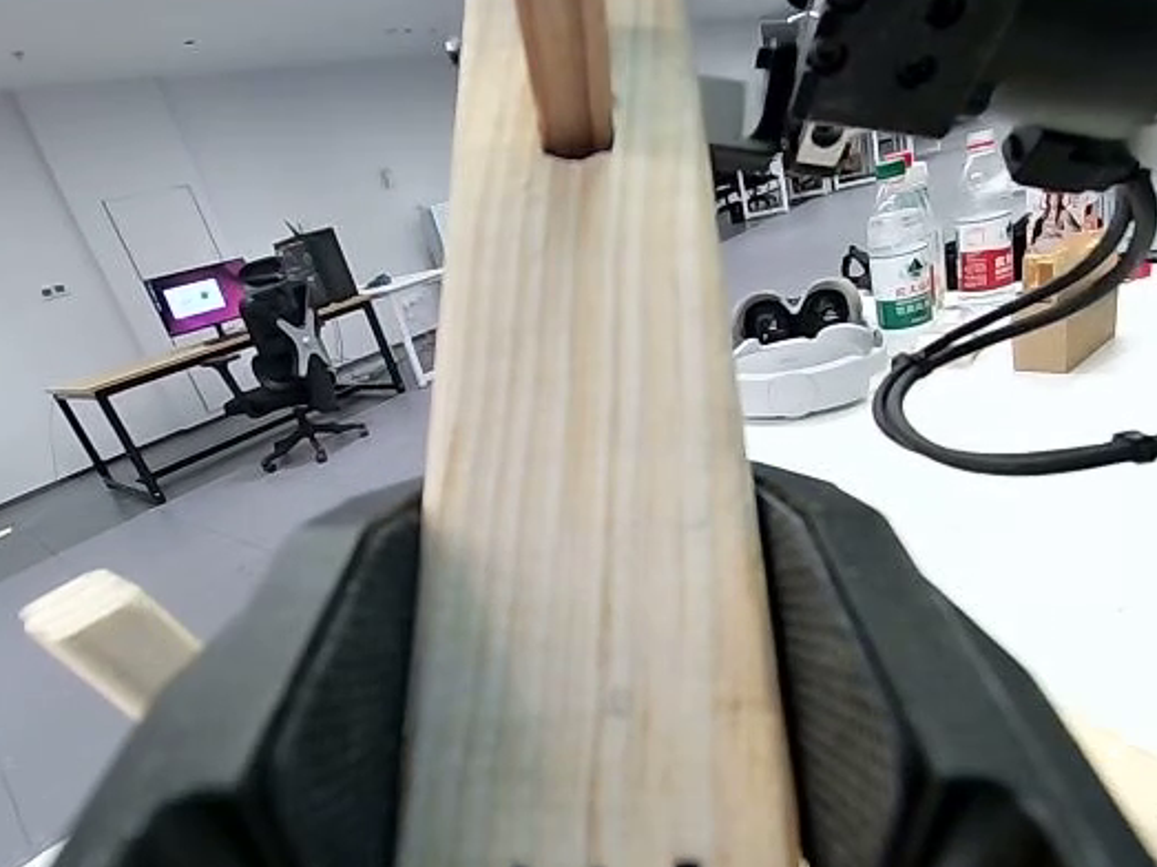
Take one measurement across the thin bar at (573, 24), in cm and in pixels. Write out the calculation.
Physical size ≈ 1.1 cm
Opposite edges: (521, 29), (607, 22)
Apparent size = √((607 - 521)² + (29 - 22)²) = 86 px
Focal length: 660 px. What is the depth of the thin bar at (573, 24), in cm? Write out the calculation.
Depth = focal length · physical size / apparent size = 660 · 1.1 / 86 = 8.4 cm
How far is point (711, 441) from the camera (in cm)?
8.6
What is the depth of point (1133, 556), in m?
0.38
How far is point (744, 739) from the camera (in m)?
0.07
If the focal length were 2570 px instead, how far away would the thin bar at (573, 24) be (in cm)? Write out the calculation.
Depth = focal length · physical size / apparent size = 2570 · 1.1 / 86 = 32.9 cm
